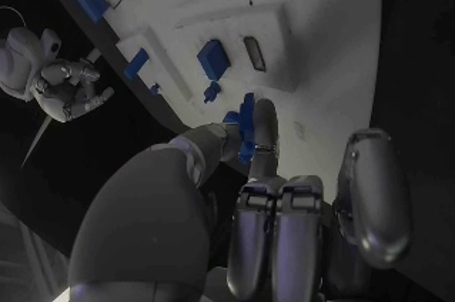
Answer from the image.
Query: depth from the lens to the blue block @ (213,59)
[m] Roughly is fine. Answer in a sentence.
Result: The z-distance from the camera to the blue block @ (213,59) is 0.14 m.
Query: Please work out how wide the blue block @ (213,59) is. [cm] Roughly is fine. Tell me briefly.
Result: The breadth of the blue block @ (213,59) is about 2 cm.
